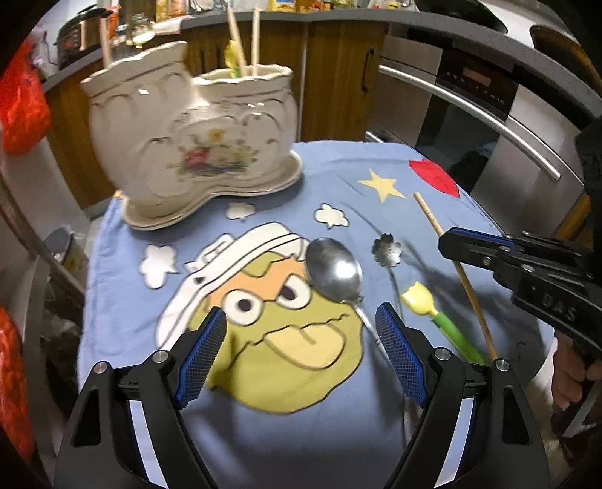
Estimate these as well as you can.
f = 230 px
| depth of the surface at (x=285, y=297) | 6 in |
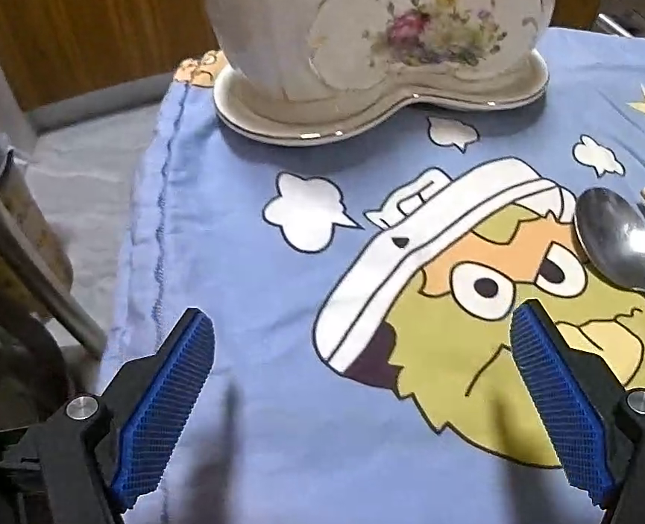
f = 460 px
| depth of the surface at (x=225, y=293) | 7 in |
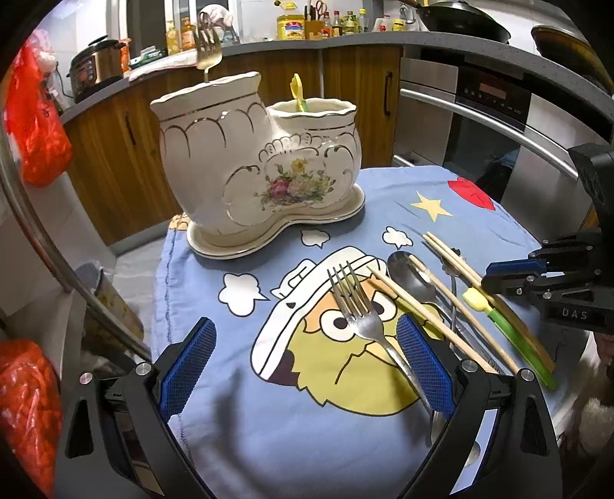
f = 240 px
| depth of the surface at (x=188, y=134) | 5 in |
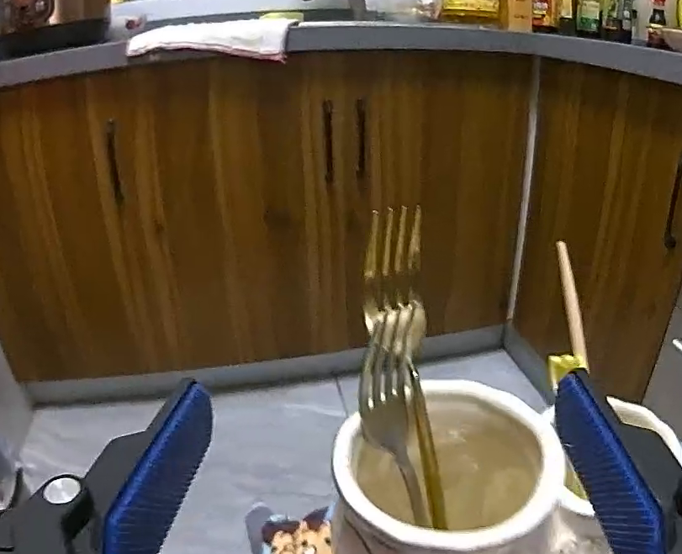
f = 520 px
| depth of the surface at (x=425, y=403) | 8 in |
